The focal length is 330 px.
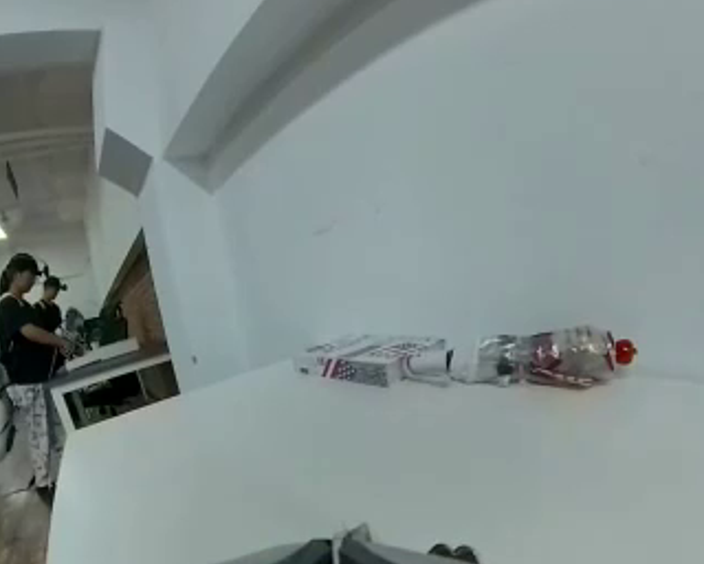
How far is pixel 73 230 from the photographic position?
4.575 metres

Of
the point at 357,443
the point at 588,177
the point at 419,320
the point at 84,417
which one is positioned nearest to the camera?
the point at 357,443

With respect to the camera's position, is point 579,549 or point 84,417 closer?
point 579,549

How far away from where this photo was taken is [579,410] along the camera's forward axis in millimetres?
293

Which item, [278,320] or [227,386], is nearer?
[227,386]

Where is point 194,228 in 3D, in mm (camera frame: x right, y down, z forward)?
(-561, -215, 1161)

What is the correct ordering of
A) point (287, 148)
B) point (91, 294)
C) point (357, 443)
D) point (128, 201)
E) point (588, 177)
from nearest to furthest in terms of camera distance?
point (357, 443) < point (588, 177) < point (287, 148) < point (128, 201) < point (91, 294)

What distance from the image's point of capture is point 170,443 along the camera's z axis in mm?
357

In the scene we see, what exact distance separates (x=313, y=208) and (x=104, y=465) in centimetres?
66.7

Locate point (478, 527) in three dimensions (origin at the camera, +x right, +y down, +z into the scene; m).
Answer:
(0.084, 0.148, 0.162)

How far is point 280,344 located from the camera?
39.59 inches

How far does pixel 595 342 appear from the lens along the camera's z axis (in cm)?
35.1

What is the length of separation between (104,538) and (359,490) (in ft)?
0.721

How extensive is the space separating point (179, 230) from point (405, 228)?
87.7 centimetres

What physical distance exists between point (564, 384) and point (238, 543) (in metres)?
0.397

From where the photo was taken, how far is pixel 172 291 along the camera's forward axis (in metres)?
1.140

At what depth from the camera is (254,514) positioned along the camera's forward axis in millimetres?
202

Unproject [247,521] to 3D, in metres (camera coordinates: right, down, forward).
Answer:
(-0.078, 0.173, 0.194)

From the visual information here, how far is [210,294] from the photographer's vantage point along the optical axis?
3.799 ft

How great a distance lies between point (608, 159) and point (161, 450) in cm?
67.3

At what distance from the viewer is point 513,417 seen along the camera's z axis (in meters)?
0.308

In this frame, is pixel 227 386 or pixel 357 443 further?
pixel 227 386

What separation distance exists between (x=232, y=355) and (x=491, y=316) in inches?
38.25
